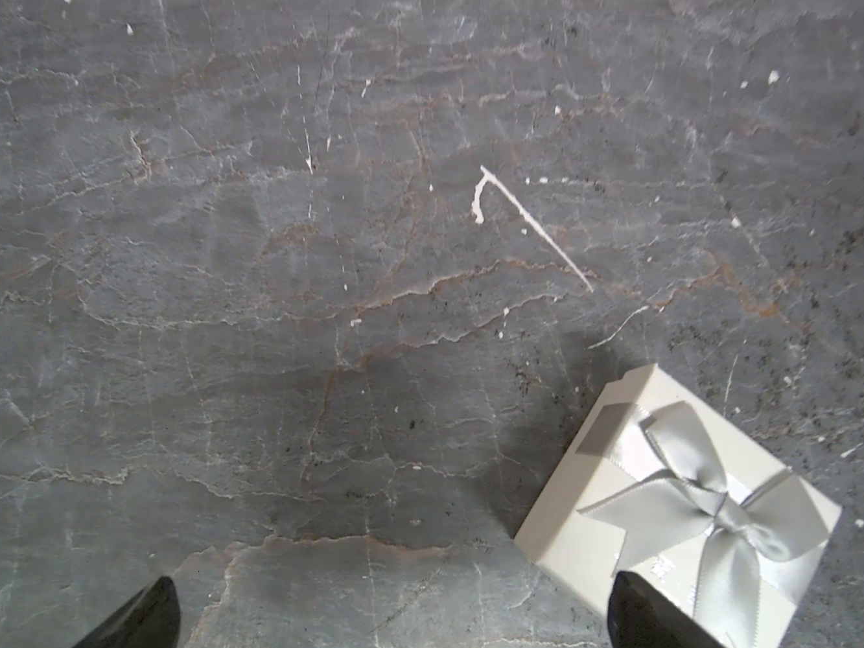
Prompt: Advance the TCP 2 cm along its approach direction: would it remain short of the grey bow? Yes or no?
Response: yes

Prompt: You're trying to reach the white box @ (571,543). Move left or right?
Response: right

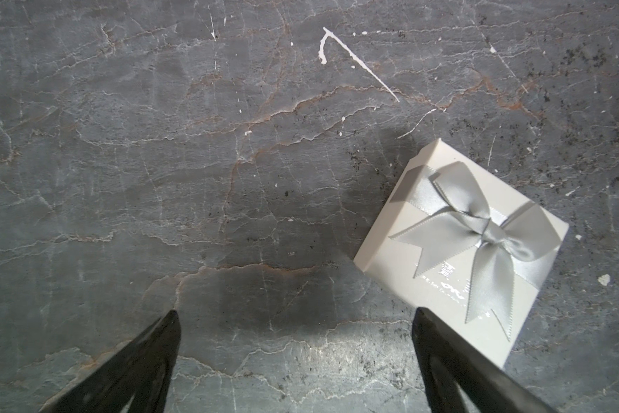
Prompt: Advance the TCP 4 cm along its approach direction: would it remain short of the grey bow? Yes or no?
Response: no

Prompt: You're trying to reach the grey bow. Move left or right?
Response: right

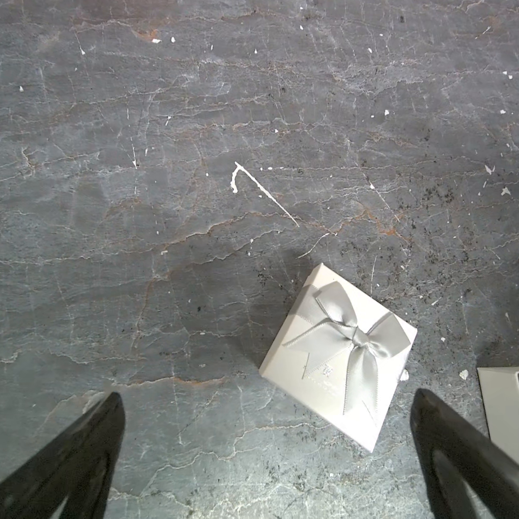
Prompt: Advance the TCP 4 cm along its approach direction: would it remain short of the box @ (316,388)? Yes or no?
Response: yes

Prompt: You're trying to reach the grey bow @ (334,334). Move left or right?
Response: right

